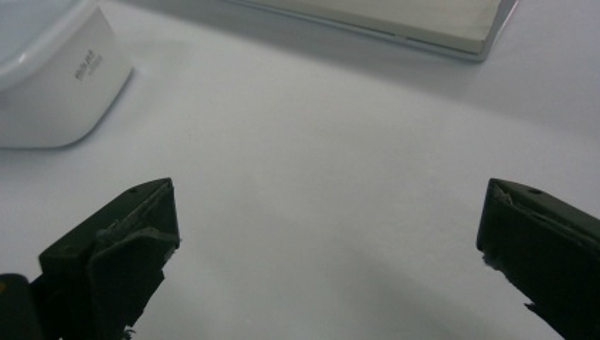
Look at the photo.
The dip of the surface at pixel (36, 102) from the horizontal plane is 88 deg.
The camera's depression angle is 54 deg.
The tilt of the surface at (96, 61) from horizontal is 84 deg.
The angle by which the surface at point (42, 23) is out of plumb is 86 deg.
